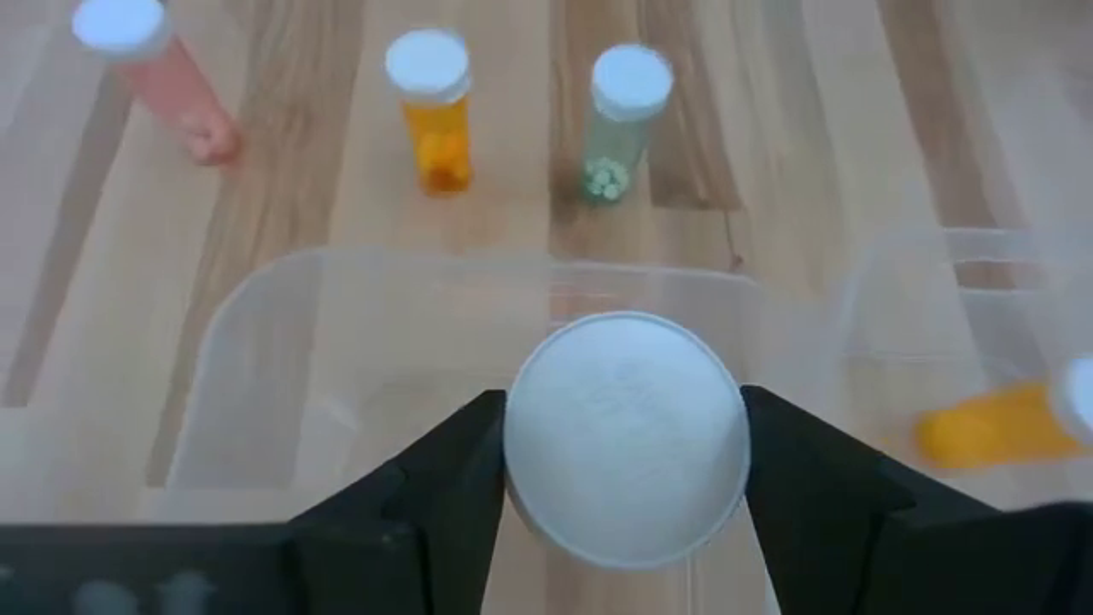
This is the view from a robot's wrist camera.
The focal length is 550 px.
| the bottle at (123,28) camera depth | 17.0 centimeters |
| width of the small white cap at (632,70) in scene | 2.6 centimeters |
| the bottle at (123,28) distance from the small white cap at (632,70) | 16.0 centimeters |
